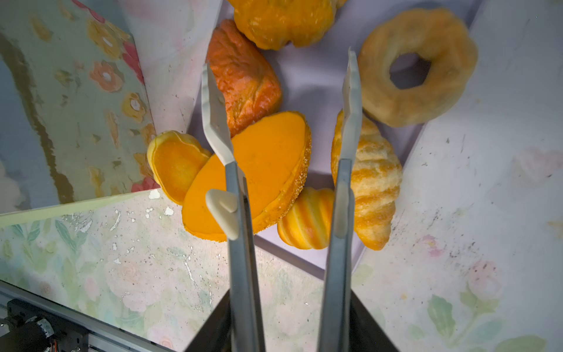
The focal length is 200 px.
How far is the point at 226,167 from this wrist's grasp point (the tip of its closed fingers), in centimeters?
6.4

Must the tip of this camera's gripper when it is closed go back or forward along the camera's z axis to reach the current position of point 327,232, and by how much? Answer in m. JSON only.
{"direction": "forward", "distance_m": 0.122}

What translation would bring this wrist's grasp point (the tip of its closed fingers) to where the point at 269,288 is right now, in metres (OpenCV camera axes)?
(-0.023, 0.090, 0.192)

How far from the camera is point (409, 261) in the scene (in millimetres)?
244

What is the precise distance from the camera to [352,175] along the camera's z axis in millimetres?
189

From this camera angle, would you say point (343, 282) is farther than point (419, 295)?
No

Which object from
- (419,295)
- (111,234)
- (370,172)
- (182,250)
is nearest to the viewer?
(370,172)

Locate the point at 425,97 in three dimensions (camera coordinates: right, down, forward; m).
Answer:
(0.130, -0.076, 0.185)

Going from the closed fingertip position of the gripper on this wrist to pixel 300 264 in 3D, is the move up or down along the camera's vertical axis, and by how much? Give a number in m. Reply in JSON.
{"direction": "down", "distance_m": 0.049}

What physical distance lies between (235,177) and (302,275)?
8.82 inches

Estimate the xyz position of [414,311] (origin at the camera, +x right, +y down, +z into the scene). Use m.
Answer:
(0.161, 0.150, 0.249)

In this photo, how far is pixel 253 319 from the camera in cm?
7.2

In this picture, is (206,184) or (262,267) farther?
(262,267)

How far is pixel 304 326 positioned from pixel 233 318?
25.7 cm

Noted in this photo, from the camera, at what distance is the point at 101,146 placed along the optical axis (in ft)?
0.730

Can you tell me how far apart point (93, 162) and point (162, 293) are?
22.5 centimetres

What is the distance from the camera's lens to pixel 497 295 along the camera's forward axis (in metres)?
0.228

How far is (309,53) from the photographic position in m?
0.237

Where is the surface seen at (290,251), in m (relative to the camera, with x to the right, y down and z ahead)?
(0.005, 0.086, 0.271)

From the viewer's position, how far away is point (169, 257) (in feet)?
1.046

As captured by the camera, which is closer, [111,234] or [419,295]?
[419,295]

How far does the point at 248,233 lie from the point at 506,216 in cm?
29.1

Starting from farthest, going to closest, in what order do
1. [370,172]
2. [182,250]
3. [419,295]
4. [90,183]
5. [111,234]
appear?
[111,234]
[182,250]
[419,295]
[90,183]
[370,172]

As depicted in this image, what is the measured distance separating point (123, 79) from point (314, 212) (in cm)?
29.1

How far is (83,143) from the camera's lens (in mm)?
206

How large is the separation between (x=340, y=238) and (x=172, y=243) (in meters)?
0.319

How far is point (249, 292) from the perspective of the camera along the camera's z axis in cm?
7.5
